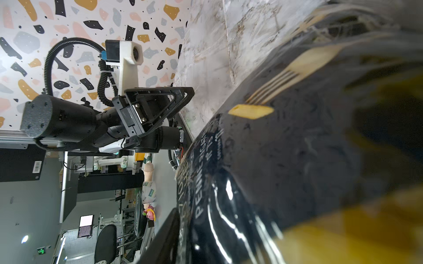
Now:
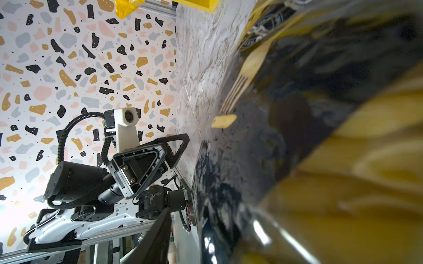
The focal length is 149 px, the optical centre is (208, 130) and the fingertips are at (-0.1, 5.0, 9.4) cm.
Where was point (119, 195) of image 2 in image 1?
[115, 136]
